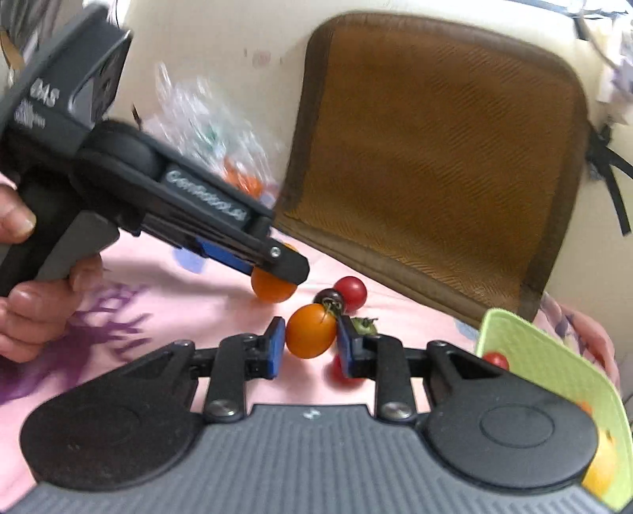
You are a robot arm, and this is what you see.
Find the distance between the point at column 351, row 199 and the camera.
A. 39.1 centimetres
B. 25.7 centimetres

A

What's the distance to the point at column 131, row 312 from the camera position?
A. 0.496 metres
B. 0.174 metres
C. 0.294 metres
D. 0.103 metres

B

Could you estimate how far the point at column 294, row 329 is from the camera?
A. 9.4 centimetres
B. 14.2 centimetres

B

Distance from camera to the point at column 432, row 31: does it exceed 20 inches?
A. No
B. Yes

A

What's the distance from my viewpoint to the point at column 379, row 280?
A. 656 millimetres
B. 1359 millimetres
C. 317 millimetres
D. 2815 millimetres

C

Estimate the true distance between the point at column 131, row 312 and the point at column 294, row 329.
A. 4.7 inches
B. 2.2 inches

A

